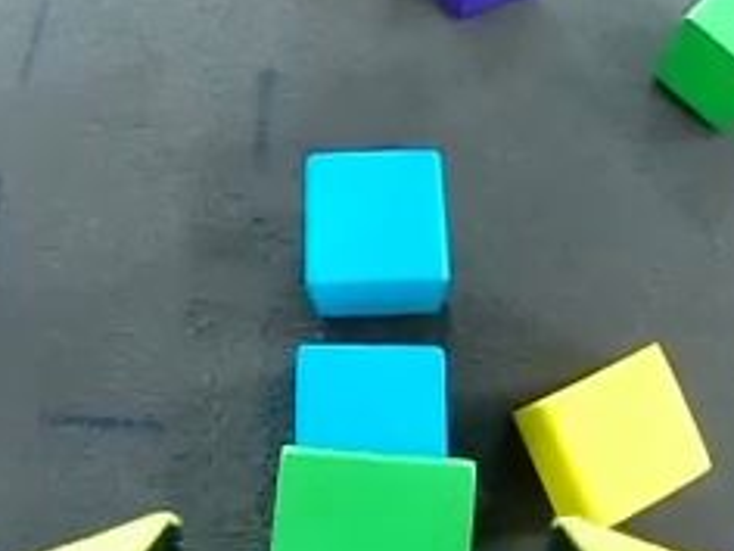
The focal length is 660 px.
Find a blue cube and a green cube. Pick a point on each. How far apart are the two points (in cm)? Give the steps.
Blue cube: pixel (377, 219), depth ≈ 14.0 cm
Green cube: pixel (371, 530), depth ≈ 9.4 cm
Offset in the image plane ≈ 5.1 cm
Depth offset = 14.0 - 9.4 = 4.6 cm
Distance = √(offset in the image plane² + depth offset²) = √(5.1² + 4.6²) = 6.9 cm
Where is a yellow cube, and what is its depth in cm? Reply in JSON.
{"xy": [614, 440], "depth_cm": 12.5}
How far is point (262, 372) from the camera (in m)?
0.161
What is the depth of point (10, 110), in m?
0.187
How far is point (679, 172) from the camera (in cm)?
17.4
